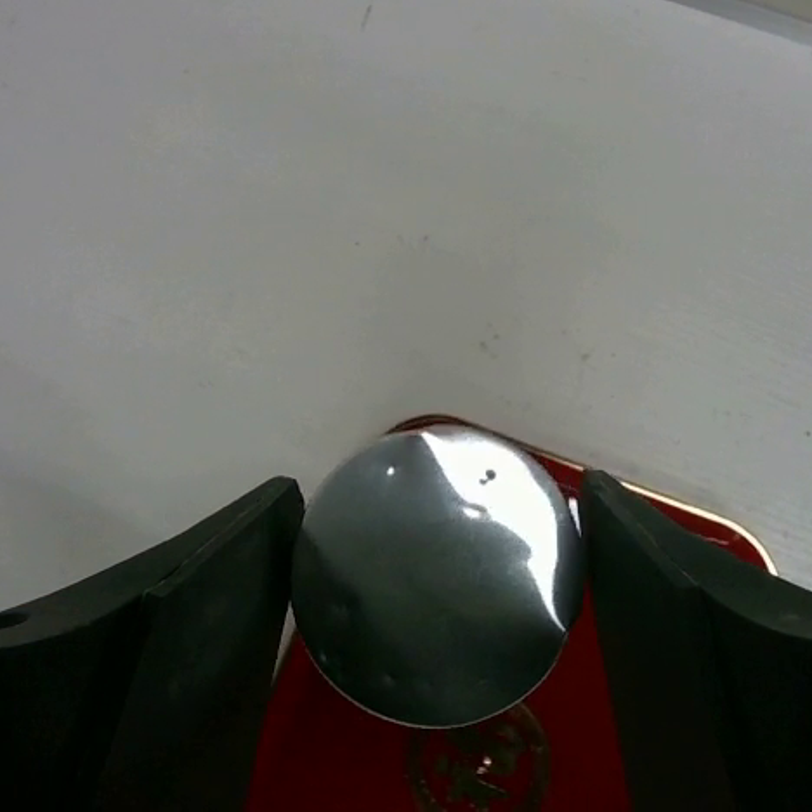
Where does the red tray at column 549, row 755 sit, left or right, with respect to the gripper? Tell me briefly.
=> In this image, the red tray at column 549, row 755 sits on the gripper's right.
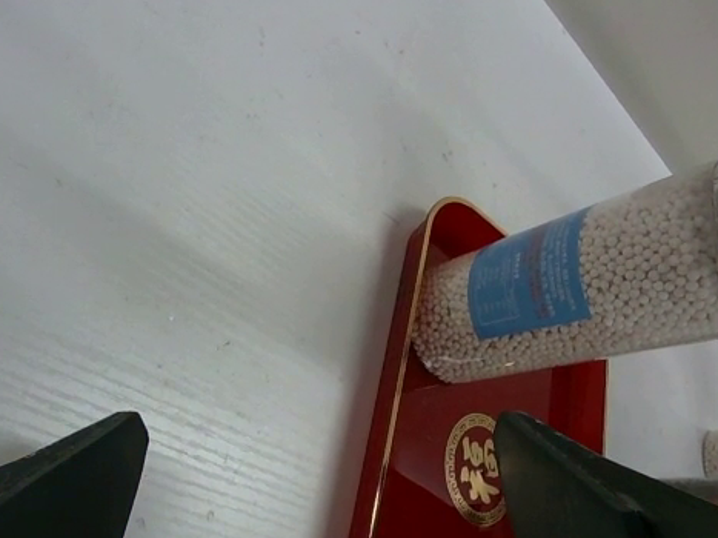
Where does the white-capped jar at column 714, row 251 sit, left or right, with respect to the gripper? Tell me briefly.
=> In this image, the white-capped jar at column 714, row 251 sits on the gripper's right.
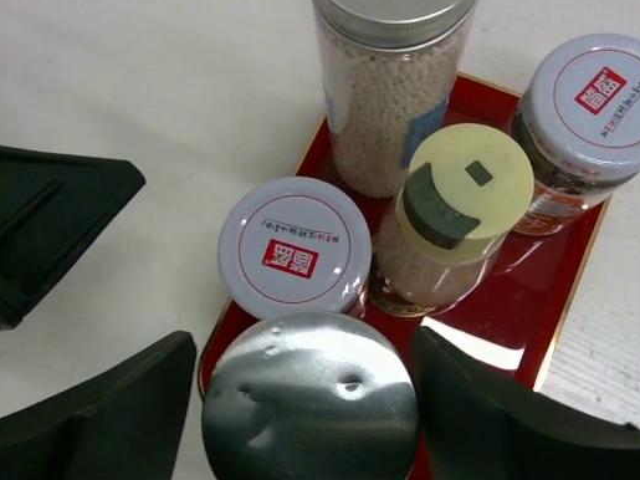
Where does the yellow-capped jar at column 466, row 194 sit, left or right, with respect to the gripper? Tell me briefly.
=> In this image, the yellow-capped jar at column 466, row 194 sits on the gripper's right.
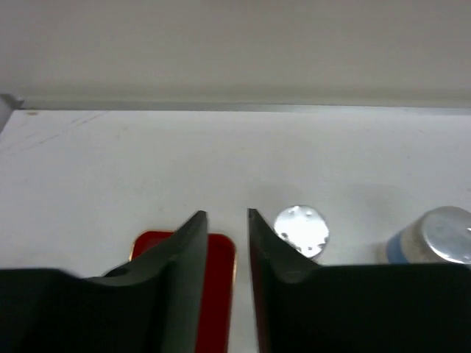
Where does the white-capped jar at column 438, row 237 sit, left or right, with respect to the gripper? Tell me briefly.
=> In this image, the white-capped jar at column 438, row 237 sits on the gripper's right.
